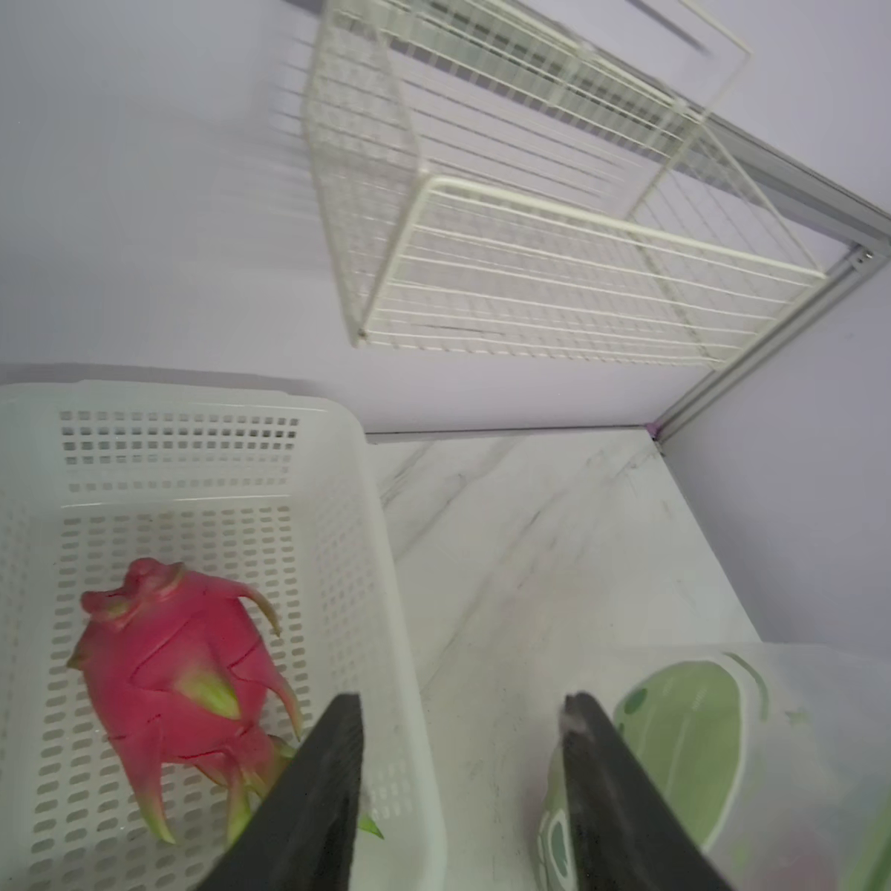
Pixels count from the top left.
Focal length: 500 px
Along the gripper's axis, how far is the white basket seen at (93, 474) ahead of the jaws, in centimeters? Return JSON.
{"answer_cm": 27.7}
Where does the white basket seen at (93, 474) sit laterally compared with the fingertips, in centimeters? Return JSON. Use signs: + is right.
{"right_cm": -29.6}
